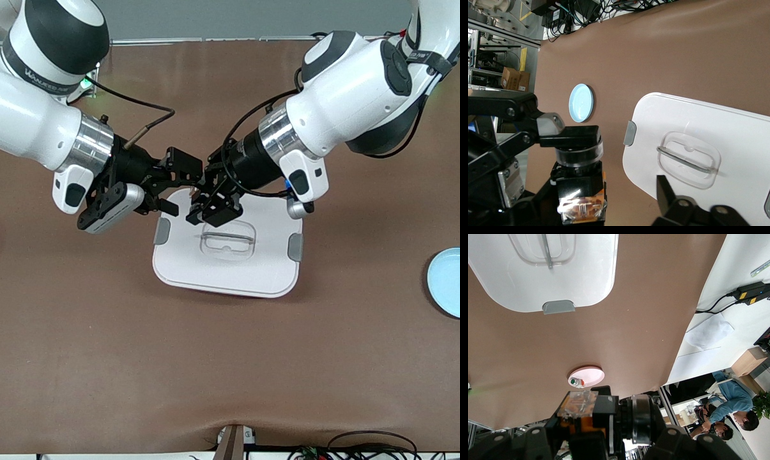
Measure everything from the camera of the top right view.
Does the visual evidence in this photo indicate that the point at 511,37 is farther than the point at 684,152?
Yes

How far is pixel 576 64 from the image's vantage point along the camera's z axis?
95.4 centimetres

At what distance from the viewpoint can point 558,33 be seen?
3.619 ft

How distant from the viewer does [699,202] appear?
349mm

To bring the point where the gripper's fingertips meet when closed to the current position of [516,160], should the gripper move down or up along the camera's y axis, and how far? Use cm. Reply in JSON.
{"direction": "up", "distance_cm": 2.1}

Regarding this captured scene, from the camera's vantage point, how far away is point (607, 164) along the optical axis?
74.9 cm

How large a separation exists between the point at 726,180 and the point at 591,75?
0.693 meters

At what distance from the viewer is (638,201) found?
2.072ft

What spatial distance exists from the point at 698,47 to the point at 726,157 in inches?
13.21

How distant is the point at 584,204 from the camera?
0.142m

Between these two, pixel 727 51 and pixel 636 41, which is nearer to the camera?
pixel 727 51

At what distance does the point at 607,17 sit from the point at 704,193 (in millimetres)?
774

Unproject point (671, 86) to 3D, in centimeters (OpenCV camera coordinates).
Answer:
(16.1, -8.4, 57.2)

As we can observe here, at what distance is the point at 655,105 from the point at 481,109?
1.164ft

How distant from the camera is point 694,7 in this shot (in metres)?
0.536

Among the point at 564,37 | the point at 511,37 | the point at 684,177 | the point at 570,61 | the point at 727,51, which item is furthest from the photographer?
the point at 511,37

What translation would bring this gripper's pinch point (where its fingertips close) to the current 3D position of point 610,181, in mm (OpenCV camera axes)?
(-30, 213, 568)

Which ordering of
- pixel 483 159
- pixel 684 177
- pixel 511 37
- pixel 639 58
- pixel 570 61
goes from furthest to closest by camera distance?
1. pixel 511 37
2. pixel 570 61
3. pixel 639 58
4. pixel 684 177
5. pixel 483 159

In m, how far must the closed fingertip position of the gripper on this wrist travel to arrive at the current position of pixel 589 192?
0.027

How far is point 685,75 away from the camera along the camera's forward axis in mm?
542

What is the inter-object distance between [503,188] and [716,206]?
145 mm

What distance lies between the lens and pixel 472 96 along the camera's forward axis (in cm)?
11.7

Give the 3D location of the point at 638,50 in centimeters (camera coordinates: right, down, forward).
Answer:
(6.8, -23.5, 67.3)

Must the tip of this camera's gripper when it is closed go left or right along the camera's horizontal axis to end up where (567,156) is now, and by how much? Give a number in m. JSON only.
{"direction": "left", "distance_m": 0.027}

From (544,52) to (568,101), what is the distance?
490 millimetres

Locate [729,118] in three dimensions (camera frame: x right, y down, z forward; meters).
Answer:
(0.195, 0.008, 0.324)

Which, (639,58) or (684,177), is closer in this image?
(684,177)
